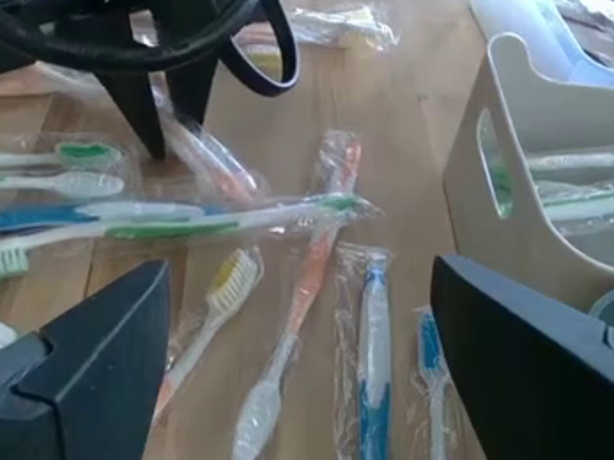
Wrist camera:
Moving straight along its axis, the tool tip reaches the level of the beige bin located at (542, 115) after 19.9 centimeters.
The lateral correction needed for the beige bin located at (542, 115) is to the right.
